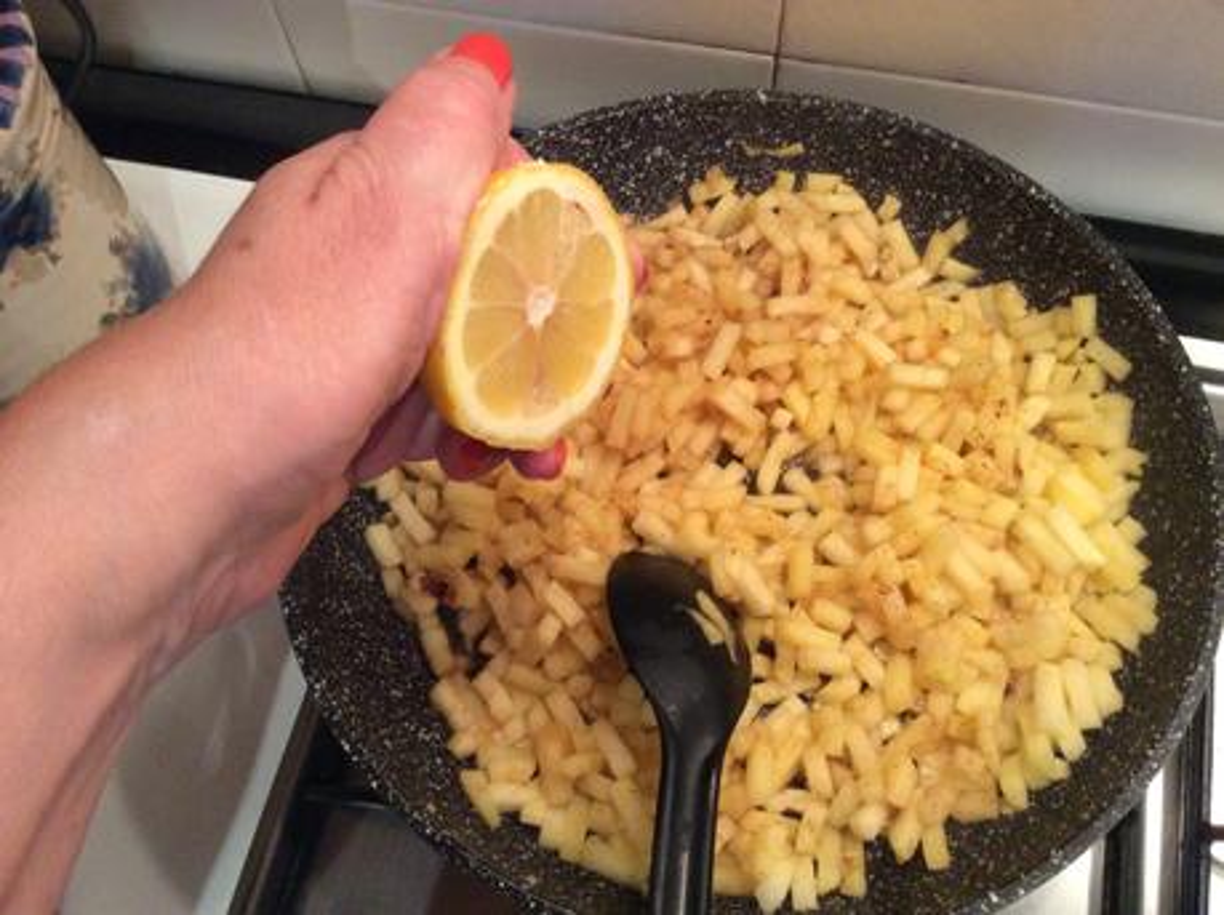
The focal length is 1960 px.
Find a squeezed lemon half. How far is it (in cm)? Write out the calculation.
Position in the image: (532, 308)
Edge pixels: (497, 444), (569, 166)
Apparent size = √((569 − 497)² + (444 − 166)²) = 287 px
Physical size ≈ 6.0 cm
Distance from the camera = focal length × physical size / apparent size = 1960 × 6.0 / 287 = 41.0 cm
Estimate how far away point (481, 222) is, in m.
0.378
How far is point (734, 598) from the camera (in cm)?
48.2
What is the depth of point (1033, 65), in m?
0.510
